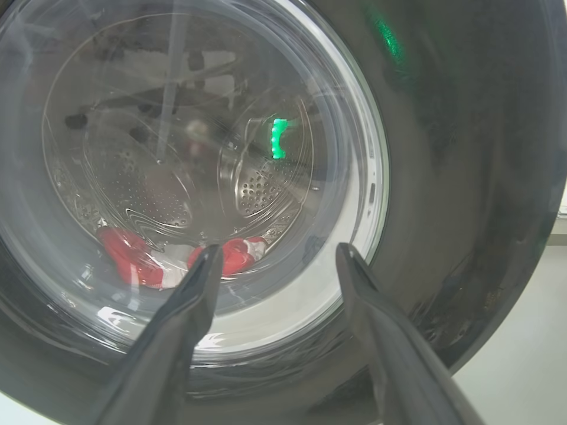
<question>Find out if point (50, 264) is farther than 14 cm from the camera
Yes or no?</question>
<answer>yes</answer>
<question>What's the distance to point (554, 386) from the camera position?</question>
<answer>66.8 cm</answer>
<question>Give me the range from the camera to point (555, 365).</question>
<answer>73.2 cm</answer>
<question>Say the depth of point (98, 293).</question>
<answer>29.8 cm</answer>
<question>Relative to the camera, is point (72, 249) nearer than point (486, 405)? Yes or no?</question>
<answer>yes</answer>
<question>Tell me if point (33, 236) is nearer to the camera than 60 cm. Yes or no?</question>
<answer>yes</answer>
